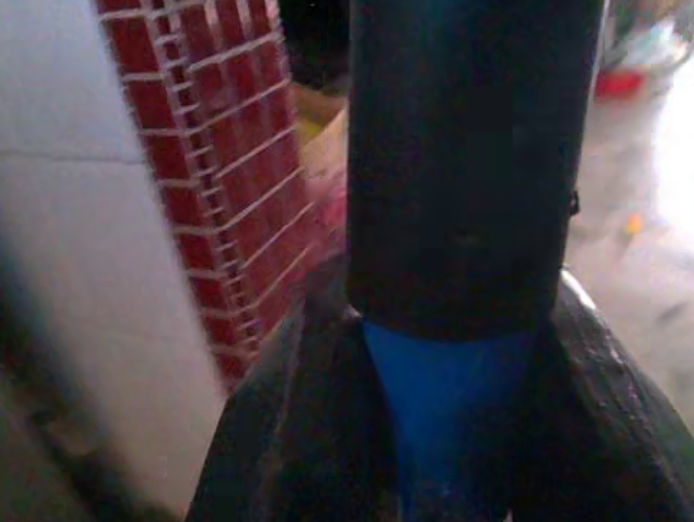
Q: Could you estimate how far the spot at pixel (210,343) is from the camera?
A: Maybe 65.4 centimeters.
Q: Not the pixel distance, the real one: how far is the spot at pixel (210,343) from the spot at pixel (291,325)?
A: It comes to 60.7 centimeters.
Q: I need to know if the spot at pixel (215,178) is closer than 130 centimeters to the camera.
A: Yes.
